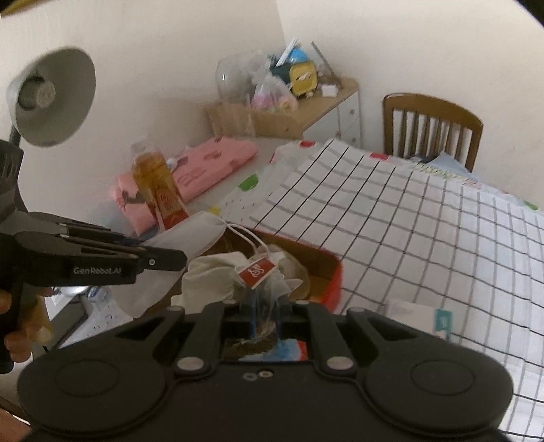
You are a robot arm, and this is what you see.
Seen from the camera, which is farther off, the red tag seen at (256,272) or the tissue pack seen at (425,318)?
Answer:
the tissue pack
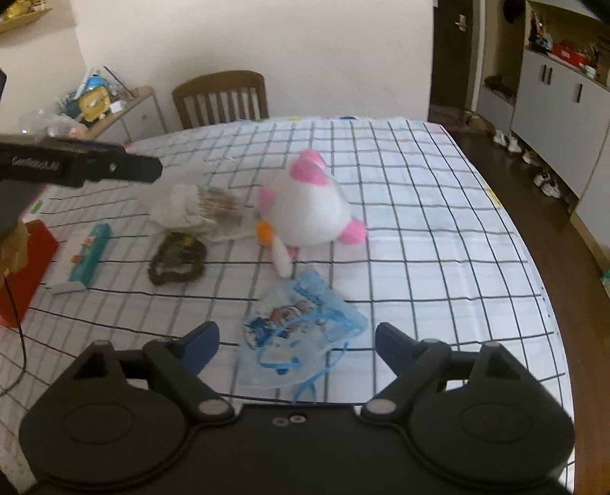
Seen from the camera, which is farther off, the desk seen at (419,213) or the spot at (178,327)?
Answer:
the desk seen at (419,213)
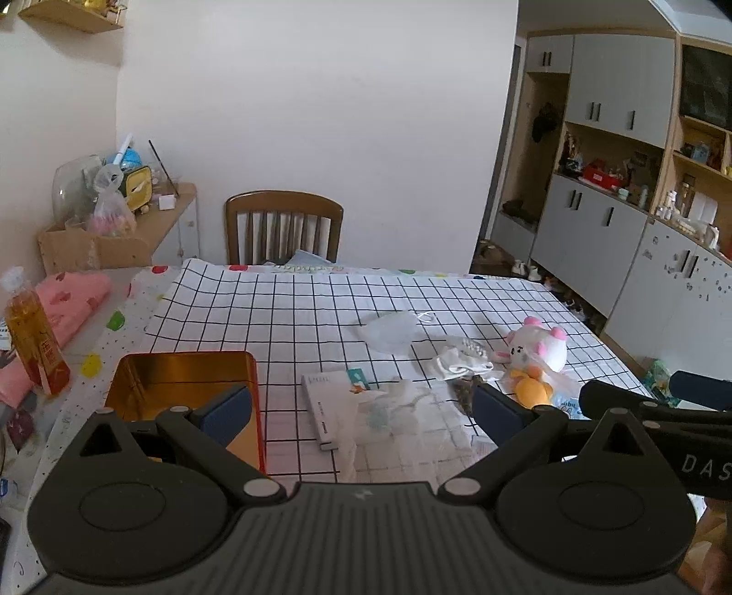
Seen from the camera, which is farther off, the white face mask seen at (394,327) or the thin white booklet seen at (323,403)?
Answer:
the white face mask
